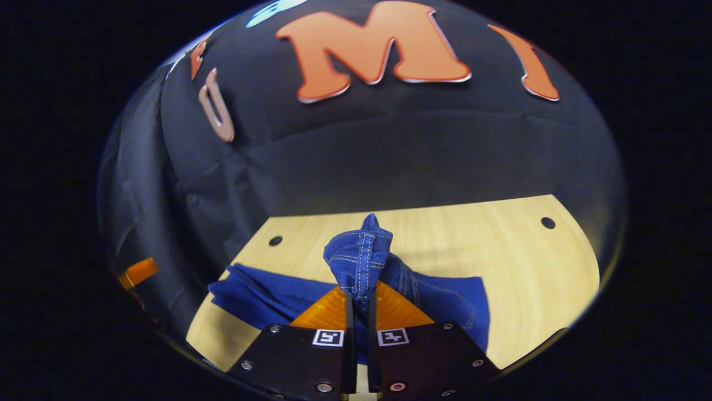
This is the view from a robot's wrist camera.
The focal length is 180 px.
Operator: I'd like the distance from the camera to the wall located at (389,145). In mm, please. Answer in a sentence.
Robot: The wall located at (389,145) lies at roughly 396 millimeters from the camera.
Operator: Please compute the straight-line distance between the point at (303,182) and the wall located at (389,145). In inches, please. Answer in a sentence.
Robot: The point at (303,182) and the wall located at (389,145) are 10.5 inches apart.
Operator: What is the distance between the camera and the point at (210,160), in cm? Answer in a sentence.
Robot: Seen from the camera, the point at (210,160) lies at a depth of 50.1 centimeters.
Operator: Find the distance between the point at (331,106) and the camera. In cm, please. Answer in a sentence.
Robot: Relative to the camera, the point at (331,106) sits at a depth of 36.3 centimeters.
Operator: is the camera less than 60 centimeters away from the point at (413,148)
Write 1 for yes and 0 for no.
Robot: 1
